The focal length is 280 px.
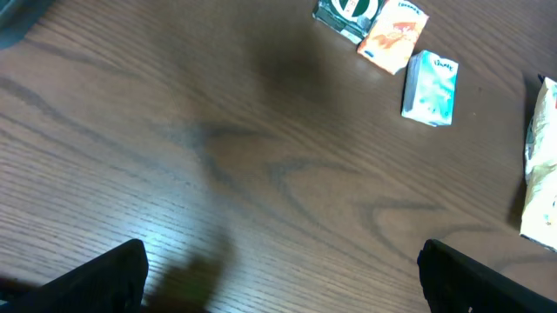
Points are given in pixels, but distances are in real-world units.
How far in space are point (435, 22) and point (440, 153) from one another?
16.5 centimetres

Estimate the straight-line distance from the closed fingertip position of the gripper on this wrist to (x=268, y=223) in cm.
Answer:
18.8

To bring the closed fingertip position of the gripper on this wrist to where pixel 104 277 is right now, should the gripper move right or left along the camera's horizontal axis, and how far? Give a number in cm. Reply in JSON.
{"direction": "left", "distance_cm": 4.7}

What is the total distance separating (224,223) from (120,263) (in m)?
0.189

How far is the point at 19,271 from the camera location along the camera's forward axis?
22.6cm

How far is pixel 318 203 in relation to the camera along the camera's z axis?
29.5cm

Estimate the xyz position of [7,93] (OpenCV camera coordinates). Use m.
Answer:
(-0.225, -0.053, 0.231)

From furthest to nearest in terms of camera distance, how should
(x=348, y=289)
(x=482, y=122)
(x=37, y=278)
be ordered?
(x=482, y=122) → (x=348, y=289) → (x=37, y=278)

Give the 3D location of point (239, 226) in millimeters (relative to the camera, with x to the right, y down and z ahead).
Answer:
(-39, 67, 273)

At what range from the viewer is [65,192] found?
0.237 meters

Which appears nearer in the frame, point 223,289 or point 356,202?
point 223,289

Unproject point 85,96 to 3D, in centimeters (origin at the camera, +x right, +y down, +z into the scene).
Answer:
(-17.1, -5.4, 24.6)

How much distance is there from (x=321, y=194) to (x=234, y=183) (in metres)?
0.091

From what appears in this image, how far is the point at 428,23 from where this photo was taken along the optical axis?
0.347 m

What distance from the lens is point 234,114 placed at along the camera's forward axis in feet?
0.913

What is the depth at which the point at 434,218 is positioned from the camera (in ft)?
1.088

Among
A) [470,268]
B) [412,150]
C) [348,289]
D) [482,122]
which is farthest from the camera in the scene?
[482,122]

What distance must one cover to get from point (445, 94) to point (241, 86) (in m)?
0.224

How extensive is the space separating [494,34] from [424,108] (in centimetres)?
18.5

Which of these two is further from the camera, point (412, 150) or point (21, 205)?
point (412, 150)

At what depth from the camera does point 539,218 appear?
0.357 metres

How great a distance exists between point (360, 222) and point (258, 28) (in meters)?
0.232

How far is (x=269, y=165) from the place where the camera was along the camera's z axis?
28.4 centimetres

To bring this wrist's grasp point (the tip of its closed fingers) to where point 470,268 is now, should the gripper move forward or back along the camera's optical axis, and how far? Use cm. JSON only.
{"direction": "back", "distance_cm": 2.3}

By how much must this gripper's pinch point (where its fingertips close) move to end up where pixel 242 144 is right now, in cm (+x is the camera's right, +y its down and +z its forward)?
(-3.6, -4.6, 18.3)

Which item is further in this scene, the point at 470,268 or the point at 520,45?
the point at 520,45

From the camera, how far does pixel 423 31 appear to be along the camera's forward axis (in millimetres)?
344
